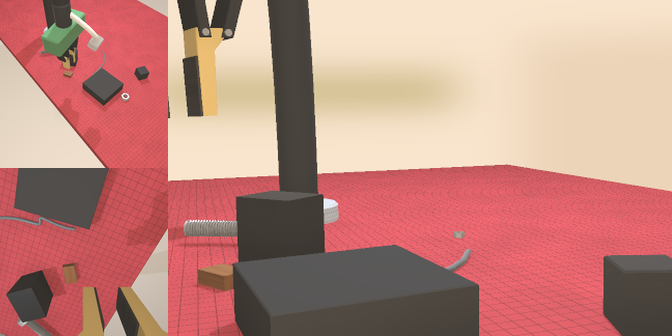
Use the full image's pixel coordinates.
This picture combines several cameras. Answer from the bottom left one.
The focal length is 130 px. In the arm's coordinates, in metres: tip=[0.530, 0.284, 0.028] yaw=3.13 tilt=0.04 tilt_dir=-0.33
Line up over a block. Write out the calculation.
Block: at (70, 273)
Spot straight below the gripper: (93, 251)
Gap right in the image: about -0.041 m
Gap up in the image: about -0.037 m
Image right, in the arm's axes = (cos(yaw), sin(yaw)) = (cos(3.13), sin(3.13)) = (-1.000, 0.012)
Image up, in the arm's axes = (-sin(yaw), cos(yaw)) = (-0.012, -1.000)
Move = gap right * image right + gap up * image up = -0.041 * (-1.000, 0.012) + (-0.037) * (-0.012, -1.000) = (0.041, 0.037) m
New position = tip + move = (0.530, 0.284) + (0.041, 0.037) = (0.571, 0.321) m
Length of the move = sqrt(0.041^2 + 0.037^2) = 0.055 m
Lined up before moving (within 0.02 m)? 0.055 >= 0.02, so no
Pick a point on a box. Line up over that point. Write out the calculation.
Box: at (60, 193)
Spot straight below the gripper: (93, 251)
Gap right in the image: about -0.048 m
Gap up in the image: about 0.091 m
Image right, in the arm's axes = (cos(yaw), sin(yaw)) = (cos(3.13), sin(3.13)) = (-1.000, 0.012)
Image up, in the arm's axes = (-sin(yaw), cos(yaw)) = (-0.012, -1.000)
Move = gap right * image right + gap up * image up = -0.048 * (-1.000, 0.012) + 0.091 * (-0.012, -1.000) = (0.047, -0.092) m
New position = tip + move = (0.530, 0.284) + (0.047, -0.092) = (0.577, 0.192) m
Length of the move = sqrt(0.047^2 + (-0.092)^2) = 0.103 m
Lined up before moving (within 0.02 m)? 0.103 >= 0.02, so no
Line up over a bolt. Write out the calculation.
Bolt: at (35, 327)
Spot straight below the gripper: (93, 251)
Gap right in the image: about -0.113 m
Gap up in the image: about -0.158 m
Image right, in the arm's axes = (cos(yaw), sin(yaw)) = (cos(3.13), sin(3.13)) = (-1.000, 0.012)
Image up, in the arm's axes = (-sin(yaw), cos(yaw)) = (-0.012, -1.000)
Move = gap right * image right + gap up * image up = -0.113 * (-1.000, 0.012) + (-0.158) * (-0.012, -1.000) = (0.115, 0.157) m
New position = tip + move = (0.530, 0.284) + (0.115, 0.157) = (0.645, 0.441) m
Length of the move = sqrt(0.115^2 + 0.157^2) = 0.195 m
Lined up before moving (within 0.02 m)? 0.195 >= 0.02, so no
